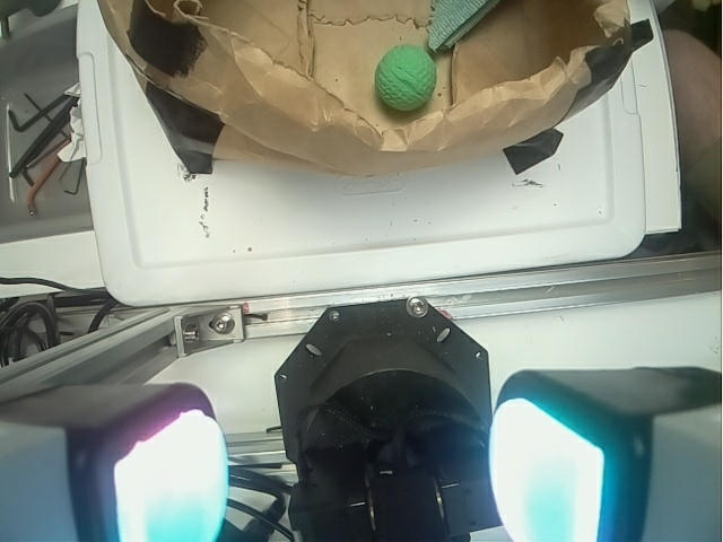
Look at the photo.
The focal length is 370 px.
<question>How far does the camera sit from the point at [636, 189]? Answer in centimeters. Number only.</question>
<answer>26.2</answer>
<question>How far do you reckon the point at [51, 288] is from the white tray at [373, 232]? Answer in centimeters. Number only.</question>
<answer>26.3</answer>
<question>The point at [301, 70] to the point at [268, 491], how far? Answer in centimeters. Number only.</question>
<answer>30.5</answer>
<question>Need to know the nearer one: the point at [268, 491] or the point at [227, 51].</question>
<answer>point at [227, 51]</answer>
